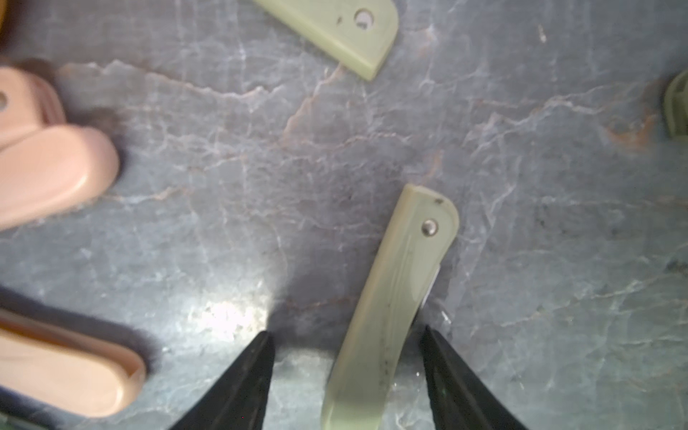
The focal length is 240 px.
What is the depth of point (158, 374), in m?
0.095
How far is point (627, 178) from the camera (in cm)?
8.5
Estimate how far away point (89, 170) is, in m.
0.074
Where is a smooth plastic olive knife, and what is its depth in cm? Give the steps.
Position in the image: (424, 223)
Edge pixels: (358, 302), (411, 323)
Span in pixels = √((411 − 358)² + (323 − 302)²) = 57 px
Physical span ≈ 2.0 cm
Distance from the camera = focal length × physical span / span in pixels = 240 × 2.0 / 57 = 8.4 cm
